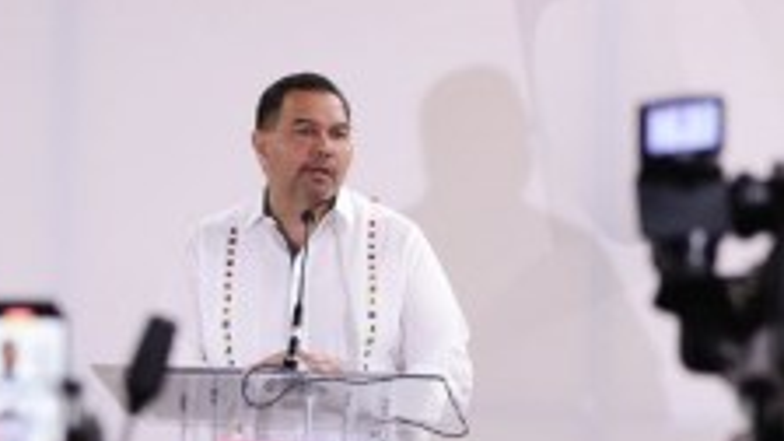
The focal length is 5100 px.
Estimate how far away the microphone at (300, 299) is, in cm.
992.9
